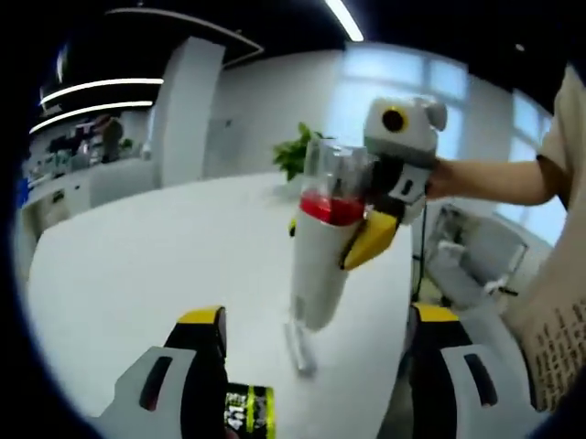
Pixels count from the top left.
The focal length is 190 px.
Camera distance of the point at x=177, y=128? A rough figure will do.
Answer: 185 cm
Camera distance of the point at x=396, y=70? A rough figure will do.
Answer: 159 cm
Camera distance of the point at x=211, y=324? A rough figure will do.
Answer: 8 cm
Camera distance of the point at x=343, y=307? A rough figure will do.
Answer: 35 cm
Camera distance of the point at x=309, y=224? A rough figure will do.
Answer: 12 cm
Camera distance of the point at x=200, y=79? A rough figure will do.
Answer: 173 cm
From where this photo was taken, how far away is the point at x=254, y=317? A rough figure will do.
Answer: 29 cm
